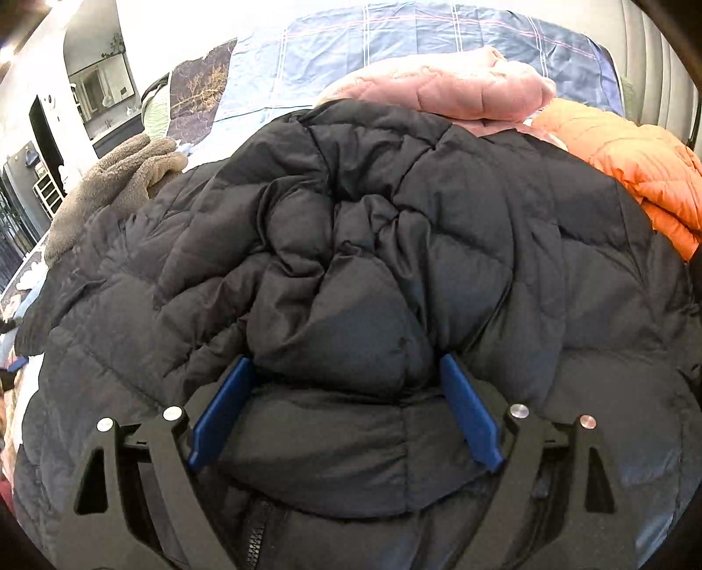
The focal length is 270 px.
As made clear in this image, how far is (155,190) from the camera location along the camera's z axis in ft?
1.079

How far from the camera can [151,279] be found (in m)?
0.131

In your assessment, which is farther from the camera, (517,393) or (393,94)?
(393,94)

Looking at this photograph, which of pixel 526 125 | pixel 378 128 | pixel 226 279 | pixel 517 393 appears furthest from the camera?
pixel 526 125

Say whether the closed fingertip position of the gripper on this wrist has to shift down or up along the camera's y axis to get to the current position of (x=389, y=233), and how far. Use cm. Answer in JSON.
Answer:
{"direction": "up", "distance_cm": 5.8}

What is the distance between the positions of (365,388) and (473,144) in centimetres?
13.5

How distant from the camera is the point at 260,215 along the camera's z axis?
120mm

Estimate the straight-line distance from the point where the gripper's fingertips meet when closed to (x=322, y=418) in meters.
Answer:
0.045

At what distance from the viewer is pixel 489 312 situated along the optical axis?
0.092m

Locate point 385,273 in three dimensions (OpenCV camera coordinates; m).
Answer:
(0.014, -0.004, 0.099)

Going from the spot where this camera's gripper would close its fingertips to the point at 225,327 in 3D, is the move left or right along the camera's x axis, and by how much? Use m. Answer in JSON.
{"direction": "left", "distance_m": 0.054}

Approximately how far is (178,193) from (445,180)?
20.5 cm

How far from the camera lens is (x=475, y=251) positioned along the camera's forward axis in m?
0.104

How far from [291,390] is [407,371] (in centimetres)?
4.4

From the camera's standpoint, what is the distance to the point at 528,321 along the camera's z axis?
8.3 centimetres

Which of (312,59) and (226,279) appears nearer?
(226,279)

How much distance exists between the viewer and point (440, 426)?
0.272 ft

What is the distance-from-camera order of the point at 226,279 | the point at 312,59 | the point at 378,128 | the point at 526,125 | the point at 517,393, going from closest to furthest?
1. the point at 517,393
2. the point at 226,279
3. the point at 378,128
4. the point at 526,125
5. the point at 312,59

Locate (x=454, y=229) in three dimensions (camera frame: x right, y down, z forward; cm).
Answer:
(4.6, -2.4, 10.9)

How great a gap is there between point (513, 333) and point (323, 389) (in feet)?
0.240

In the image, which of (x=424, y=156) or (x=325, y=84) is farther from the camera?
(x=325, y=84)

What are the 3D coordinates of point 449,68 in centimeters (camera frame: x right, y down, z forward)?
(7.2, -15.3, 13.4)

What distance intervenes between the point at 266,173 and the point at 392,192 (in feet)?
0.222

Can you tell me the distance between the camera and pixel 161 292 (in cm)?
12.0

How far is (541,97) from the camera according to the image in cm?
12.0

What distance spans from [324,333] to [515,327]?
0.225 ft

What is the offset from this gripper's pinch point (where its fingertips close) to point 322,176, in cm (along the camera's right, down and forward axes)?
(-1.4, -9.3, 0.3)
